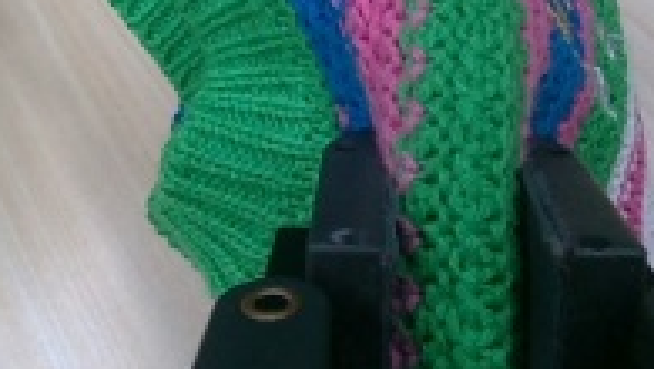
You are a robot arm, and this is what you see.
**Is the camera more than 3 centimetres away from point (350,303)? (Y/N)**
Y

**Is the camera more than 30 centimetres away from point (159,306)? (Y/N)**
N

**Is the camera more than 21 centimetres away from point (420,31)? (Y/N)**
N

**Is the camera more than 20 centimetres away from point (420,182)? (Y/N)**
N

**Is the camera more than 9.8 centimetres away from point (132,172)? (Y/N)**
Y

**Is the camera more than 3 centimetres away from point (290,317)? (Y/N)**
Y

